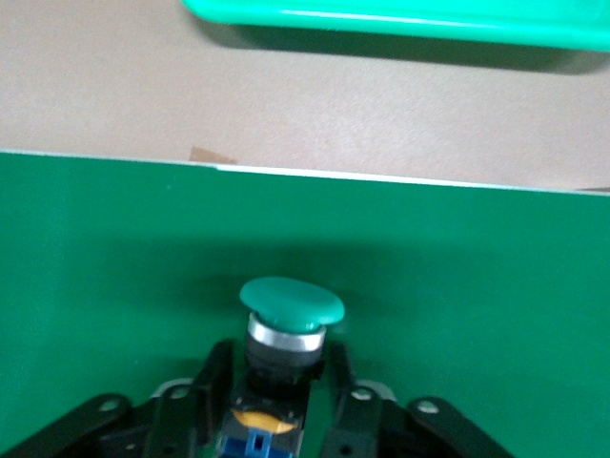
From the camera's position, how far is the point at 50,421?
16.2cm

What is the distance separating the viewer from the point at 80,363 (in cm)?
16.0

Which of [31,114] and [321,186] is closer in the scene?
[321,186]

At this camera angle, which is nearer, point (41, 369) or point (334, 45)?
point (41, 369)

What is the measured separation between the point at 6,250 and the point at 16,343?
4.1 centimetres

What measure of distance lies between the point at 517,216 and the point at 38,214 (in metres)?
0.198

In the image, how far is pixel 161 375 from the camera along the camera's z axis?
15.8 centimetres

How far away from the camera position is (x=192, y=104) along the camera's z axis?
22.0 cm

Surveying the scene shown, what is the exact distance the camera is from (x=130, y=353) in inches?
6.23

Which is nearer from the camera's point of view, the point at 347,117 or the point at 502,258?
the point at 502,258

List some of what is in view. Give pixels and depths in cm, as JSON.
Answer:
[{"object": "green button", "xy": [289, 315], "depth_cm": 12.2}]

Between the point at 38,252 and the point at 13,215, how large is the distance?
1.9 centimetres

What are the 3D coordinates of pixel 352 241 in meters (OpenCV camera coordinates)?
(0.018, 0.004, 0.149)

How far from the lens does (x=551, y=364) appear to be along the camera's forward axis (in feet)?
0.482

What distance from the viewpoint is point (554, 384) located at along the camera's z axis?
14.8cm

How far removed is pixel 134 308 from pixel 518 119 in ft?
0.728

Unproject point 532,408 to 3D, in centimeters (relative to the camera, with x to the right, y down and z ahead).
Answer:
(9.2, 7.3, 14.9)

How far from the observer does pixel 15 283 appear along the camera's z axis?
160mm
